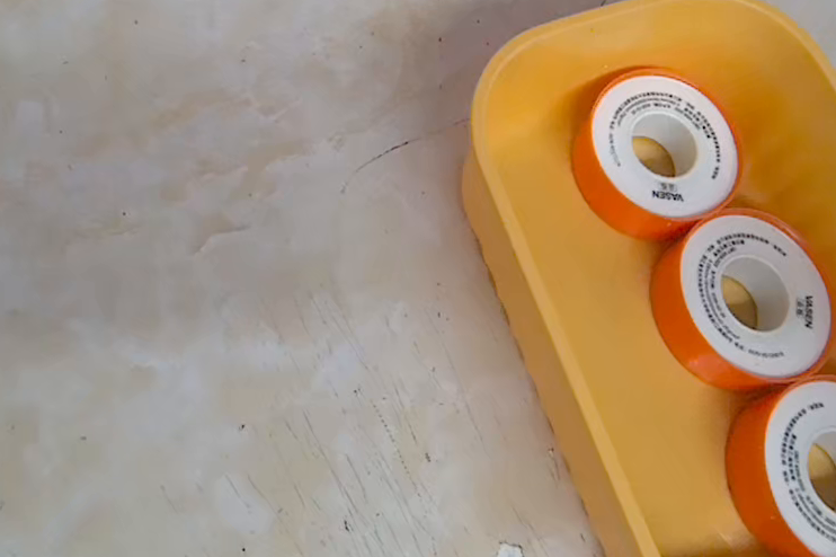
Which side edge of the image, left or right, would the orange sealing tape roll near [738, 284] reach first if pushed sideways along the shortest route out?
right

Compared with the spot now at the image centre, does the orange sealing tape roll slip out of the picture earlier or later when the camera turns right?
later

